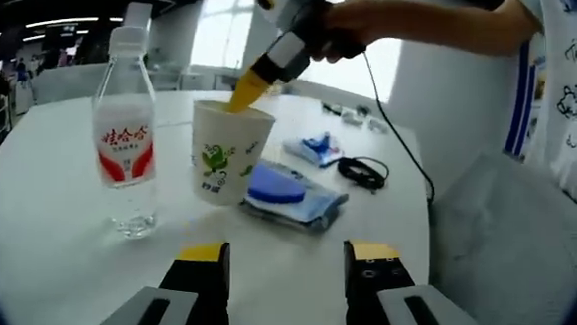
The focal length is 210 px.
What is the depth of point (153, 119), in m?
0.137
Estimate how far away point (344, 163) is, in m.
0.423
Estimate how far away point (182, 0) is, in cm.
362.2
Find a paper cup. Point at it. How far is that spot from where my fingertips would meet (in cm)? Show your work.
Where the fingertips would meet: pixel (275, 234), depth ≈ 12.4 cm
Paper cup: pixel (229, 141), depth ≈ 16.0 cm
Forward = object depth − fingertip depth = 16.0 − 12.4 = 3.6 cm
Right of the fingertips ≈ -3.6 cm
Down from the fingertips ≈ -6.0 cm
Distance = √(forward² + right² + down²) = √(3.6² + (-3.6)² + (-6.0)²) = 7.9 cm
